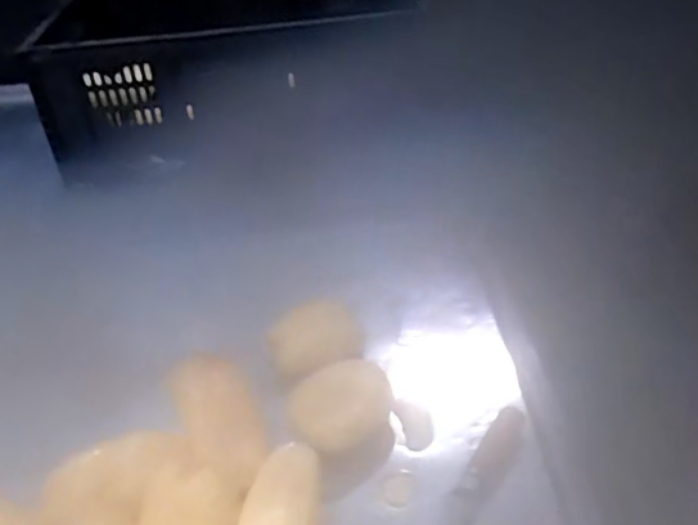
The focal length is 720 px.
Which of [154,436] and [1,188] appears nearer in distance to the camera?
[154,436]

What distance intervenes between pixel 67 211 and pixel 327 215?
378 millimetres

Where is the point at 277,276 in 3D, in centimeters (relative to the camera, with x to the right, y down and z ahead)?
(-11.3, 2.1, 113.6)

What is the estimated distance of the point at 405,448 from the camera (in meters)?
0.685

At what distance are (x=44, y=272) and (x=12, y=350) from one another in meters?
0.138

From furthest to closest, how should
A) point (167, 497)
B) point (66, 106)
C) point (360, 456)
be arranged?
1. point (66, 106)
2. point (360, 456)
3. point (167, 497)

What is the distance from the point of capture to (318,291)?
112.4cm

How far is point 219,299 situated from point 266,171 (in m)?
0.236

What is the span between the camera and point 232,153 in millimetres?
1019

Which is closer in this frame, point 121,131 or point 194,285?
point 121,131

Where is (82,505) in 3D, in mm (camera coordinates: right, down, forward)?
(-225, 205, 615)

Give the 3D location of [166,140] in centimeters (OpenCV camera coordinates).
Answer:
(-25.4, -16.9, 100.2)

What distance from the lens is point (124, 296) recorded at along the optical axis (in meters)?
1.114

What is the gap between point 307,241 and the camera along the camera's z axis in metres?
1.088

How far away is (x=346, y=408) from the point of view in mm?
696

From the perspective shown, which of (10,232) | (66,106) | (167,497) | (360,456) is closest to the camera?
(167,497)

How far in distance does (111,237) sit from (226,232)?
6.67 inches

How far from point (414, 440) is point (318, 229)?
460mm

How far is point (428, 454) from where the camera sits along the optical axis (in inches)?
26.77

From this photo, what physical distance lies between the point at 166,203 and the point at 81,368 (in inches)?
12.28

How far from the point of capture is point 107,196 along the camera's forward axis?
104.2 cm

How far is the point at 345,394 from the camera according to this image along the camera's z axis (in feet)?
2.306

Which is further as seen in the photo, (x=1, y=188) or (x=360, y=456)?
(x=1, y=188)
